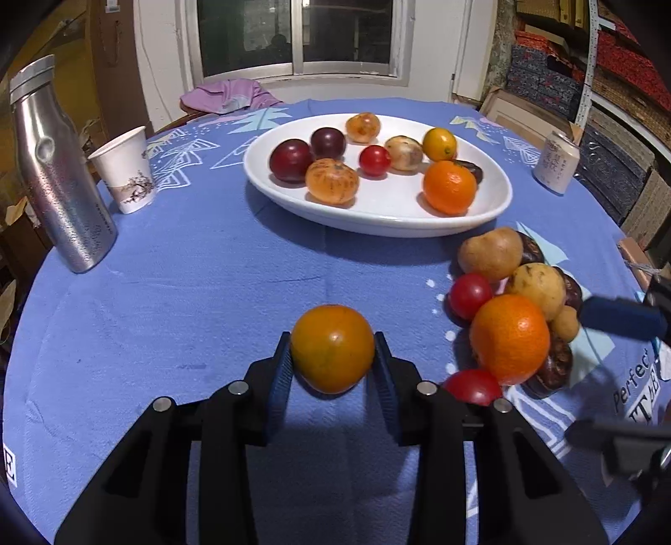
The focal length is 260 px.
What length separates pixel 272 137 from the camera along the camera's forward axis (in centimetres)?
25.1

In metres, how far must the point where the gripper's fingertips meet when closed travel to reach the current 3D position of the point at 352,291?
0.038

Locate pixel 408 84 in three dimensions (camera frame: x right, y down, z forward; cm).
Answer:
(42.2, -104.7, 107.8)

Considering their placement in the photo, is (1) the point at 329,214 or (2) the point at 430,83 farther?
(2) the point at 430,83

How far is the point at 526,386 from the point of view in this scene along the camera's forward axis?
11.0 cm

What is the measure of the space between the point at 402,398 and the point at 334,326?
0.038m

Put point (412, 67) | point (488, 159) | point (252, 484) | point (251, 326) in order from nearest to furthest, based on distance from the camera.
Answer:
point (252, 484)
point (251, 326)
point (488, 159)
point (412, 67)

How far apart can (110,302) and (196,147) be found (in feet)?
0.924

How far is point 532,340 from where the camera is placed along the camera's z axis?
0.087m

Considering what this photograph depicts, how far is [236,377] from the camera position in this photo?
11.8 cm

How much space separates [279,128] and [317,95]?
3.615ft

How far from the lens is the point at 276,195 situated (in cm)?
15.7

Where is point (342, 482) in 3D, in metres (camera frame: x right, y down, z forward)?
(0.005, 0.091, 0.087)

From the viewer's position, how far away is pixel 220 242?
18.3 cm

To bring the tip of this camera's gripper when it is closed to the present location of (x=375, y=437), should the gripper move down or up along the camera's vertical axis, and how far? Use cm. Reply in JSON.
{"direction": "down", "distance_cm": 4.0}

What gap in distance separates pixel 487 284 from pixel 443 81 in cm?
155.2

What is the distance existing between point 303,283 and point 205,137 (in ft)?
1.161

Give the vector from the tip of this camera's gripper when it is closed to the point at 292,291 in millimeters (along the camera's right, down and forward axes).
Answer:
(-23, -26, 23)

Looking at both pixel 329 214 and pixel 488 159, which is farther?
pixel 488 159

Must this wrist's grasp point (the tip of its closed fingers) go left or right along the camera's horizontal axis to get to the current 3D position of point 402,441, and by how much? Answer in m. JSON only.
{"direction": "right", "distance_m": 0.021}

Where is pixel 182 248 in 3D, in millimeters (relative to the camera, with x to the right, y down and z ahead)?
(-118, -22, 179)

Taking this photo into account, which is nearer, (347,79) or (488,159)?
(488,159)

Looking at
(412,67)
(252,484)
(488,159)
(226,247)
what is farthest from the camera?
(412,67)

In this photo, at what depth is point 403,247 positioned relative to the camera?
0.179 m

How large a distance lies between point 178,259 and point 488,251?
21.3cm

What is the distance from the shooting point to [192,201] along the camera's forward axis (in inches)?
8.81

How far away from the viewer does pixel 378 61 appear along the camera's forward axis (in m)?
1.052
